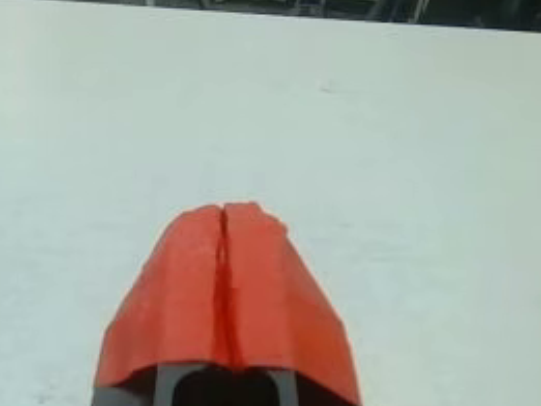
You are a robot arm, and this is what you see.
In this picture, how far from the camera is the spot at (156, 23)? Measure in cm. Just the number. 61.1
Estimate the true distance between the spot at (264, 125) and the spot at (98, 183). Measure in cm. Just the number. 13.1
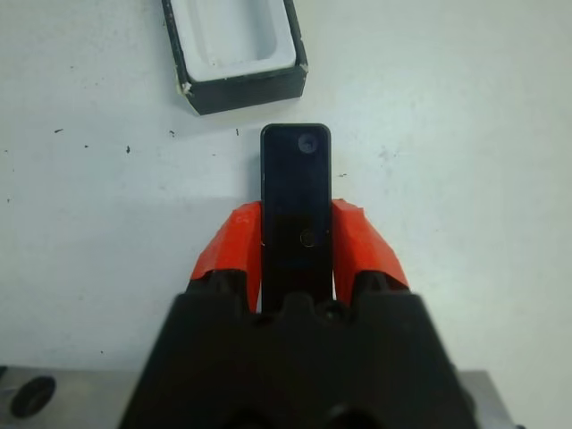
In this picture, how far from the camera is the box at (234, 49)? Measure in cm. Just the number. 11.6
Estimate the true distance between the box at (234, 49) and the spot at (534, 183). Measure in cm. Just the number. 15.8
